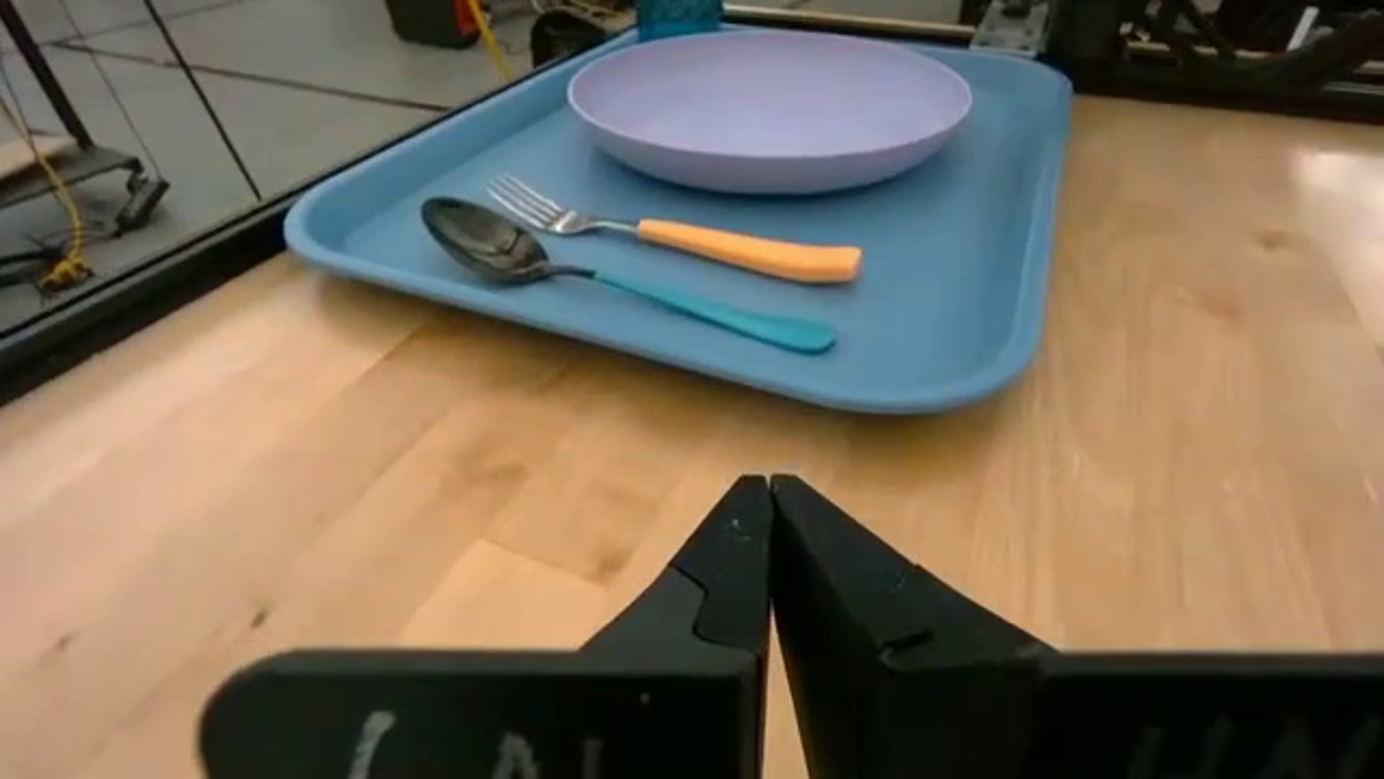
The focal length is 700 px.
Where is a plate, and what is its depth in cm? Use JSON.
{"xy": [766, 111], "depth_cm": 49.2}
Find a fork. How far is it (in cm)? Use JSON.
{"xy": [790, 260], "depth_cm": 32.7}
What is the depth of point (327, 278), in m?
0.345
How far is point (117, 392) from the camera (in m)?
0.279
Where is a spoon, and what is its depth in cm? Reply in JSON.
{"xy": [483, 239], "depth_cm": 32.9}
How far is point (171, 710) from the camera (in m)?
0.180
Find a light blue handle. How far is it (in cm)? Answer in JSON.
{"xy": [794, 334], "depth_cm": 29.5}
